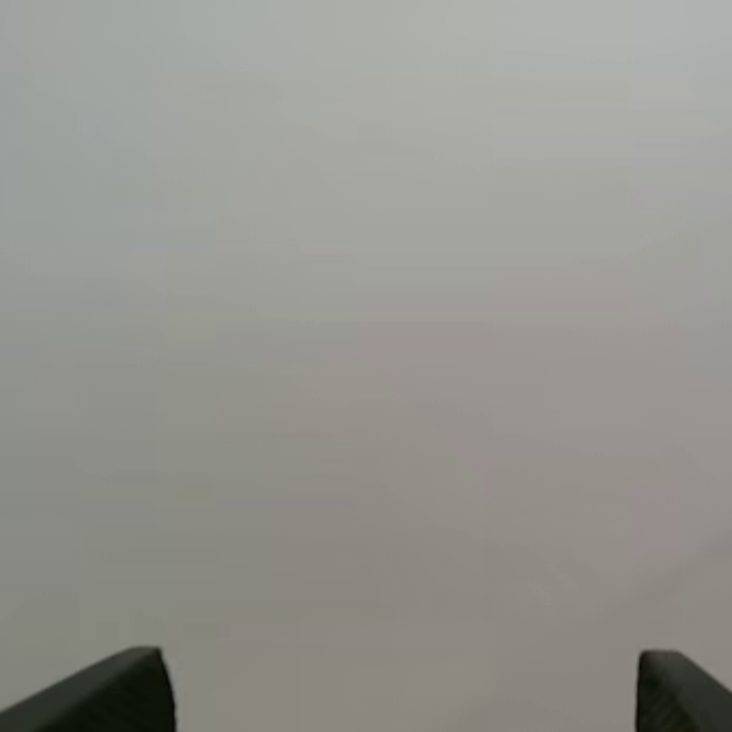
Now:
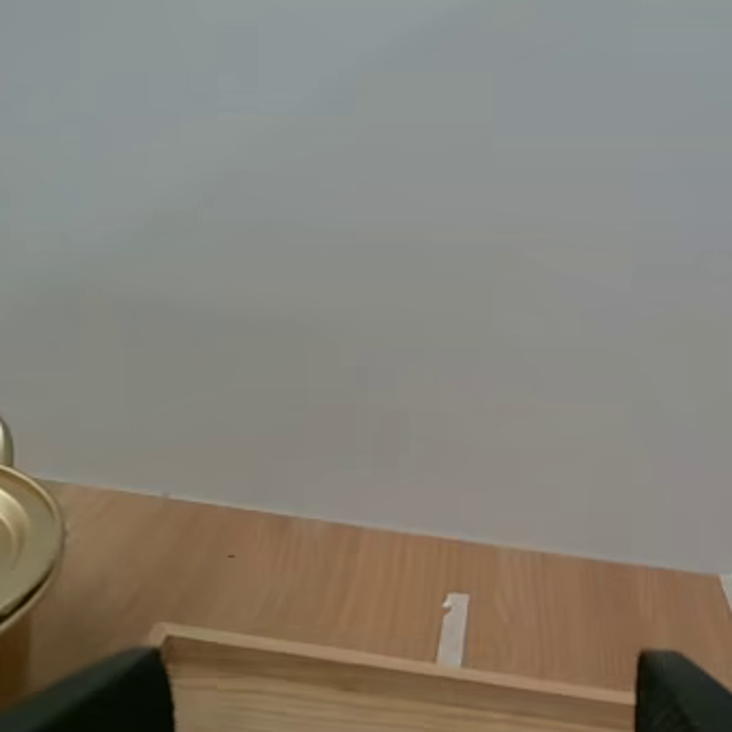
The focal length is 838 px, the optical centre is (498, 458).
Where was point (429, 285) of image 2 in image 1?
out of view
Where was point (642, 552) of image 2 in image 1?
out of view
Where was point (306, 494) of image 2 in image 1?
out of view
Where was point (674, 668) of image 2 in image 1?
on the gripper
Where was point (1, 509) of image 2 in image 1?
out of view
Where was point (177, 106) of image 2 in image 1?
out of view
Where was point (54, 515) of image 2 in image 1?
out of view
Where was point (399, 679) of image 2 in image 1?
out of view
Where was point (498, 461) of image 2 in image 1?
out of view
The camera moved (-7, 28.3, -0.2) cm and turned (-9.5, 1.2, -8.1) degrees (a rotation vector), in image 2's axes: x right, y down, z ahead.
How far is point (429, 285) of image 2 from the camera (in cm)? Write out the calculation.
In image 1: out of view, so can't triangulate
Estimated depth ≈ 44.8 cm
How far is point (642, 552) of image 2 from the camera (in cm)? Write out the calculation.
In image 1: out of view, so can't triangulate
Estimated depth ≈ 51.3 cm
